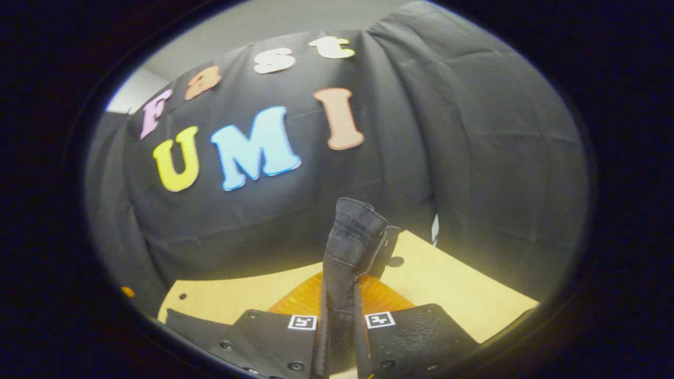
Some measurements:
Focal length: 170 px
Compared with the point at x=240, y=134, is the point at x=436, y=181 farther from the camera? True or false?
true

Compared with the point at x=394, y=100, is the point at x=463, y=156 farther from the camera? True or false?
false

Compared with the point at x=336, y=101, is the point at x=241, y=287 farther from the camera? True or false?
false

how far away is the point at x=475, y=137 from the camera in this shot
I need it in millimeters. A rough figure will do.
about 459 millimetres

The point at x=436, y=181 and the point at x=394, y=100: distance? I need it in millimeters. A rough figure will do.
about 536 millimetres

